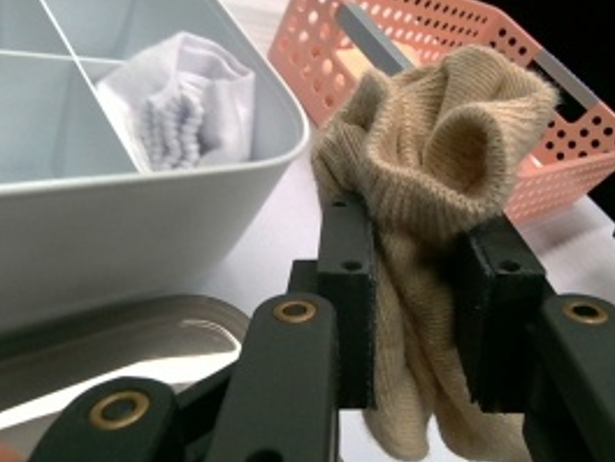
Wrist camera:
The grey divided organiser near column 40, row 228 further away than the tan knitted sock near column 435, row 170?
Yep.
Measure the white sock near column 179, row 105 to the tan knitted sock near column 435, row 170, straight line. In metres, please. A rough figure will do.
0.11 m.
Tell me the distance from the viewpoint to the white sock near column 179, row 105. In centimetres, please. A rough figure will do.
18 cm.
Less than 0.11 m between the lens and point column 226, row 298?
Nope.
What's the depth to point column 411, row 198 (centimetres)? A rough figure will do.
9 cm.
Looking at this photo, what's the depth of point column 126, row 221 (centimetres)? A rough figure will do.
15 cm.
